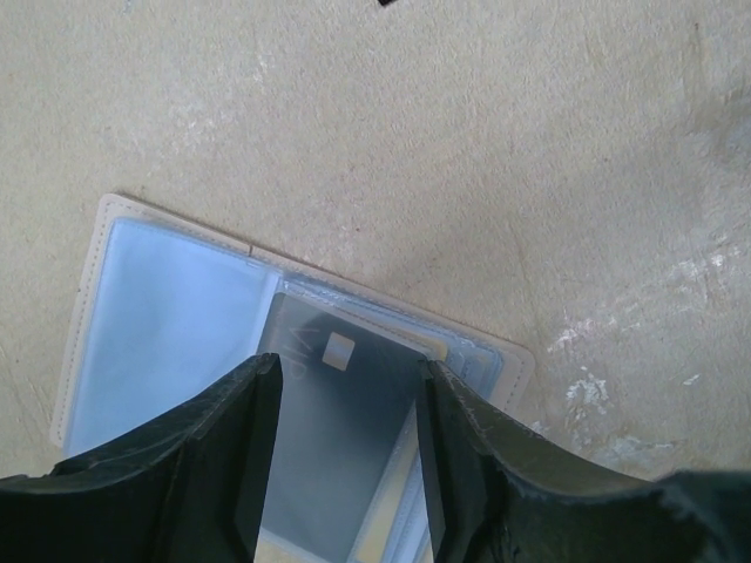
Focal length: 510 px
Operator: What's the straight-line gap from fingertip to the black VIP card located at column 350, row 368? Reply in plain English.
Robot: The black VIP card located at column 350, row 368 is 22 millimeters away.
